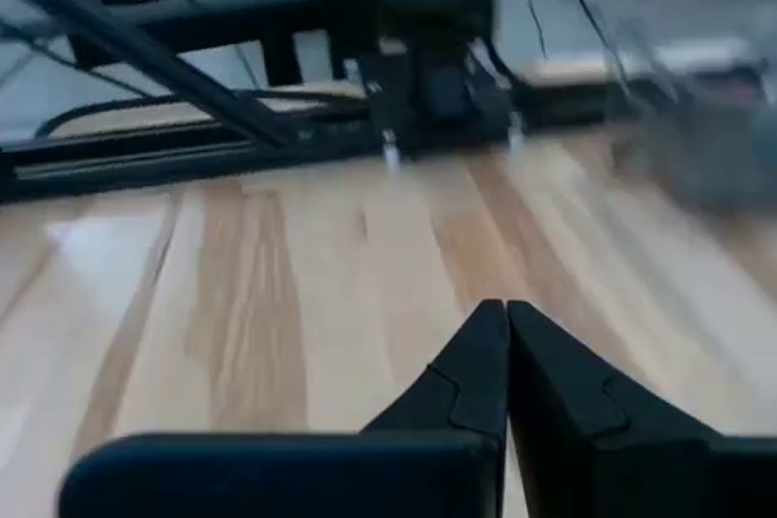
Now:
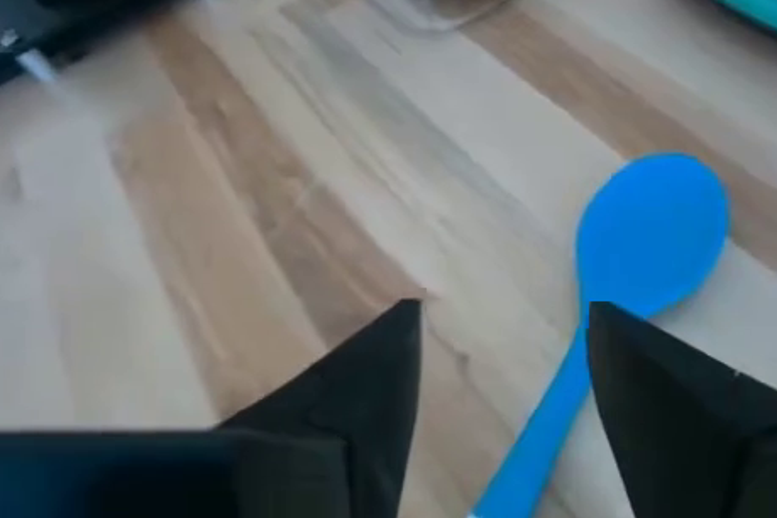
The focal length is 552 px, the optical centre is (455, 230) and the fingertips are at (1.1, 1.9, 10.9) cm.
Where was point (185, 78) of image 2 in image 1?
[495, 203]
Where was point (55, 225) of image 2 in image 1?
[389, 260]
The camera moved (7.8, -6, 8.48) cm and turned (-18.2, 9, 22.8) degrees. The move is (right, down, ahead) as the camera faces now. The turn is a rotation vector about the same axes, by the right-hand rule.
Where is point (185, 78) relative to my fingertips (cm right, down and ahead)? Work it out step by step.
In image 1: (495, 203)
Lens distortion: small
With the camera's turn undone = (495, 203) rotated by (18.2, -9, -22.8) degrees = (358, 25)
Disparity in x = 358 - 185 = 173 px
Pixels from centre = 358 - 455 = -97 px
Depth = (focal length · move right - pixels from centre · move ahead) / disparity = (552 · 7.8 - (-97) · 8.48) / 173 = (4305.6 - (-822.56)) / 173 = 5128.16 / 173 = 29.6 cm
Right of the camera ≈ -14.7 cm
Down from the camera ≈ -8.2 cm
Offset = (right, down, depth) - fingertips = (-14.7, -8.2, 29.6) - (1.1, 1.9, 10.9) = (-15.8, -10.1, 18.7) cm
Between the fingers? no
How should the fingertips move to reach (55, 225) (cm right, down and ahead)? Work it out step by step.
In image 1: (389, 260)
Lens distortion: small
With the camera's turn undone = (389, 260) rotated by (18.2, -9, -22.8) degrees = (279, 127)
Disparity in x = 279 - 55 = 224 px
Pixels from centre = 279 - 455 = -176 px
Depth = (focal length · move right - pixels from centre · move ahead) / disparity = (552 · 7.8 - (-176) · 8.48) / 224 = (4305.6 - (-1492.48)) / 224 = 5798.08 / 224 = 25.9 cm
Right of the camera ≈ -19.0 cm
Down from the camera ≈ -0.2 cm
Offset = (right, down, depth) - fingertips = (-19.0, -0.2, 25.9) - (1.1, 1.9, 10.9) = (-20.1, -2.1, 15.0) cm
Between the fingers? no
